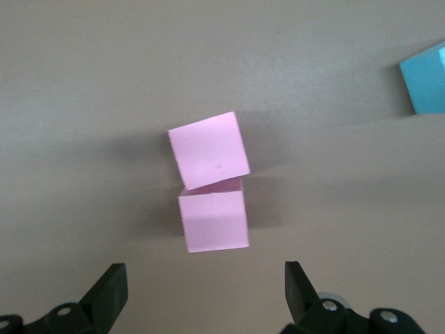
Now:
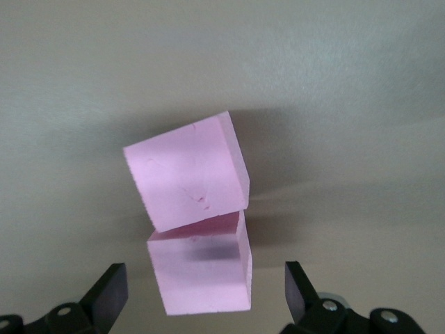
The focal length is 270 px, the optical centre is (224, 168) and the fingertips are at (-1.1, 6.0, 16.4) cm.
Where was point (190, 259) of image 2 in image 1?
[208, 208]
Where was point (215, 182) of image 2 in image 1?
[229, 155]
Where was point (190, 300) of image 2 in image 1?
[206, 240]
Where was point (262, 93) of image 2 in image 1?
[258, 100]
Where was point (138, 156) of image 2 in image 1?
[178, 136]
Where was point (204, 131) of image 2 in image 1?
[224, 121]
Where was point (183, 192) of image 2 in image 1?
[207, 161]
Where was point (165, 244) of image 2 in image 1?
[191, 198]
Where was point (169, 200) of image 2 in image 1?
[197, 167]
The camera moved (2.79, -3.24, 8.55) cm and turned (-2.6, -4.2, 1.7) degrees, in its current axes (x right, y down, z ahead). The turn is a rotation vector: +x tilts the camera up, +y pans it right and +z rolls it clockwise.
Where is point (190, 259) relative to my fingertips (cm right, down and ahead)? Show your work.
Same point in image 1: (208, 208)
Lens distortion: small
With the camera's turn undone = (208, 208) rotated by (2.6, 4.2, -1.7) degrees = (229, 196)
Disparity in y = 196 - 259 = -63 px
Pixels from centre = 196 - 168 = 28 px
Depth = (focal length · move down - pixels from centre · move ahead) / disparity = (270 · (-3.24) - 28 · 8.55) / (-63) = (-874.8 - 239.4) / (-63) = -1114.2 / (-63) = 17.7 cm
Right of the camera = (x - centre x) · depth / focal length = (190 - 224) · 17.7 / 270 = -2.2 cm
Down from the camera = (y - centre y) · depth / focal length = (259 - 168) · 17.7 / 270 = 6.0 cm
Offset = (right, down, depth) - fingertips = (-2.2, 6.0, 17.7) - (-1.1, 6.0, 16.4) = (-1.1, 0.0, 1.3) cm
Between the fingers? maybe
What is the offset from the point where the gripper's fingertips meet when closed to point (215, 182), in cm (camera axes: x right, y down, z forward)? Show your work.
Same point in image 1: (229, 155)
Lens distortion: small
With the camera's turn undone = (229, 155) rotated by (2.6, 4.2, -1.7) degrees = (248, 142)
Disparity in y = 142 - 182 = -40 px
Pixels from centre = 142 - 168 = -26 px
Depth = (focal length · move down - pixels from centre · move ahead) / disparity = (270 · (-3.24) - (-26) · 8.55) / (-40) = (-874.8 - (-222.3)) / (-40) = -652.5 / (-40) = 16.3 cm
Right of the camera = (x - centre x) · depth / focal length = (215 - 224) · 16.3 / 270 = -0.5 cm
Down from the camera = (y - centre y) · depth / focal length = (182 - 168) · 16.3 / 270 = 0.8 cm
Offset = (right, down, depth) - fingertips = (-0.5, 0.8, 16.3) - (-1.1, 6.0, 16.4) = (0.6, -5.2, -0.1) cm
Between the fingers? no
